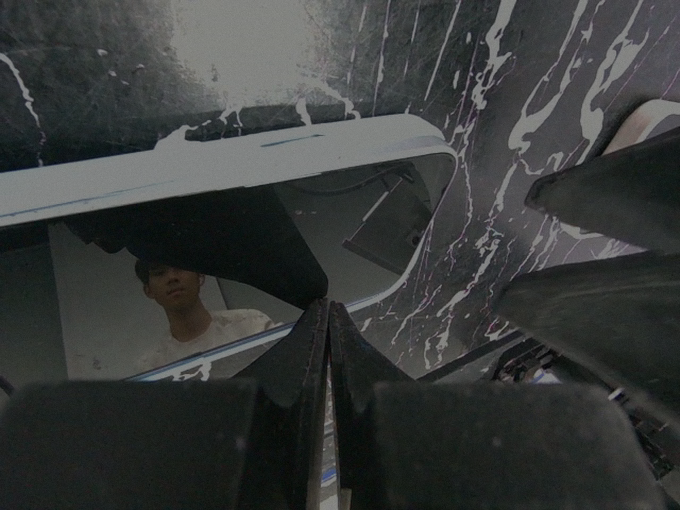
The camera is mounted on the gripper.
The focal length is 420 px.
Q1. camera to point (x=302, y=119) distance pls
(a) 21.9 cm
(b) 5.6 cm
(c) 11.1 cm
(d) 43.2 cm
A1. c

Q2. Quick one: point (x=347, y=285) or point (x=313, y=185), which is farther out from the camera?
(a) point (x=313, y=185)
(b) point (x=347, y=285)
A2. b

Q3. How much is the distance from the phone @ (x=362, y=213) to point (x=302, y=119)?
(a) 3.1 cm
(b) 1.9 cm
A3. a

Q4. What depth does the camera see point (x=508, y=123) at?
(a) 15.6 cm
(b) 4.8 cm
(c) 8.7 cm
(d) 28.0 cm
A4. a

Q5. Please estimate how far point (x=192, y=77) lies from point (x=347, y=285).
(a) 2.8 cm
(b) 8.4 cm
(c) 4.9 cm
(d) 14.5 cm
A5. b

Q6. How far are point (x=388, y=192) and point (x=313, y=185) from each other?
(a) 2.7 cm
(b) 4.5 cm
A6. a

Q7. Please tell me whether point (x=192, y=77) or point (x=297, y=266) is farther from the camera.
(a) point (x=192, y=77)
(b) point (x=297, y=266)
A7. b

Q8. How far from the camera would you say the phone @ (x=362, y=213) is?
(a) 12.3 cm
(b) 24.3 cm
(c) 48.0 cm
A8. a

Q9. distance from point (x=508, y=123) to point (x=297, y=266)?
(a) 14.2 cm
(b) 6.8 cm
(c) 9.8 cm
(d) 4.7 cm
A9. c

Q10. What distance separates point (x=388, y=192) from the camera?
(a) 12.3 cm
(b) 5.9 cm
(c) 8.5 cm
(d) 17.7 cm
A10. a

